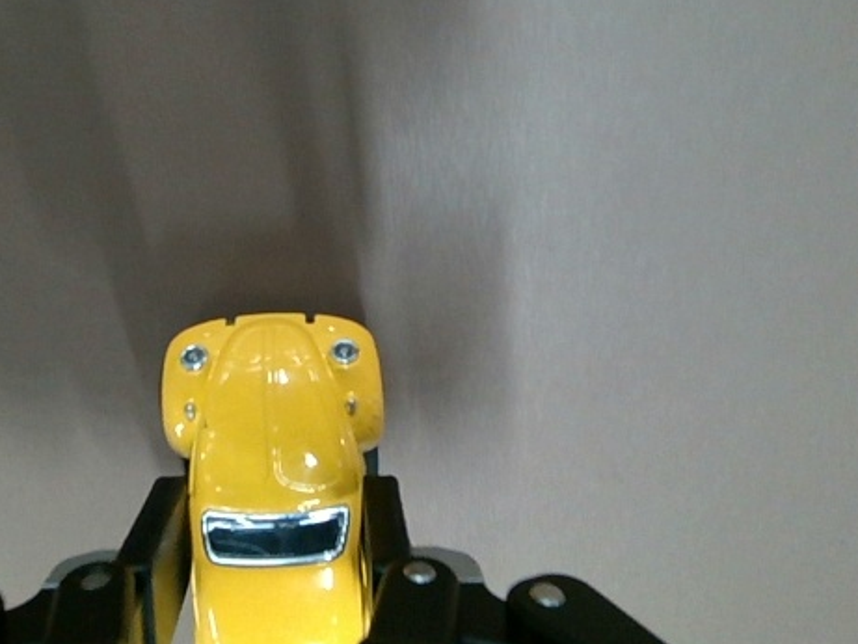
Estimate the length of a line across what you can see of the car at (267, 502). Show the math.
True size ≈ 3.5 cm
Edges: (188, 502), (367, 502)
Apparent size = 367 − 188 = 179 px
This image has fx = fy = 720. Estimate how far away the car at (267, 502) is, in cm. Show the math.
Depth = focal length × true size / apparent size = 720 × 3.5 / 179 = 14.1 cm
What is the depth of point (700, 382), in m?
0.164
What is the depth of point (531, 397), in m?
0.166
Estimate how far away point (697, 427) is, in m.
0.168
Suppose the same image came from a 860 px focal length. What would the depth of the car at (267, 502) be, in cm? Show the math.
Depth = focal length × true size / apparent size = 860 × 3.5 / 179 = 16.8 cm
